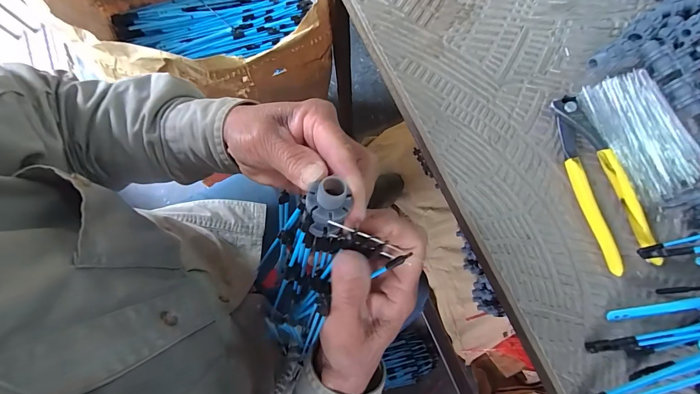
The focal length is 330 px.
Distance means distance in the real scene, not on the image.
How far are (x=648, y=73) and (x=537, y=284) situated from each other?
0.784ft

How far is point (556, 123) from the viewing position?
1.052 feet

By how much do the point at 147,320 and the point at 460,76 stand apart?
0.337 m

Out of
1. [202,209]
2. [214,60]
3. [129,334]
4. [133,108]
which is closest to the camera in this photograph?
[129,334]

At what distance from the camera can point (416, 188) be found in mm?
890

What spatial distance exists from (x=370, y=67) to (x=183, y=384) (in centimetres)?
116.4

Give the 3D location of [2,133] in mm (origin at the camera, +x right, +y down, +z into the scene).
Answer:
(-210, -38, 201)

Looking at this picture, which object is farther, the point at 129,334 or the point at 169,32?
the point at 169,32

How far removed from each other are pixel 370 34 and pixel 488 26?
125 millimetres

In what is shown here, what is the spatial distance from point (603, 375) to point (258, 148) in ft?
1.054

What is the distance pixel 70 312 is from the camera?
167 millimetres

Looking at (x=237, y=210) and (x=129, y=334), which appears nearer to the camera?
(x=129, y=334)

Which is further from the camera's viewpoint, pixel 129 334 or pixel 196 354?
pixel 196 354

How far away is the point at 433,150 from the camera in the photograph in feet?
1.055

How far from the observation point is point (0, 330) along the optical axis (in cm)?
13.9

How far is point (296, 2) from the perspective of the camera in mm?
589

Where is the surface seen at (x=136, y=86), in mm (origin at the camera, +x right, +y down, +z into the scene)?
(-173, -90, 270)

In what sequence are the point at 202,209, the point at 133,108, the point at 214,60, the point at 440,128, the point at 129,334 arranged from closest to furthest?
1. the point at 129,334
2. the point at 133,108
3. the point at 440,128
4. the point at 214,60
5. the point at 202,209

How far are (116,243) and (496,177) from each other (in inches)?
12.10

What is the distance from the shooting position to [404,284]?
202mm

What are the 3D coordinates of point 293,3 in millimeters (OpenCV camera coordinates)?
(-100, -341, 587)

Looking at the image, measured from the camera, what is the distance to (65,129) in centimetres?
26.5

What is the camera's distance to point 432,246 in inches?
34.32
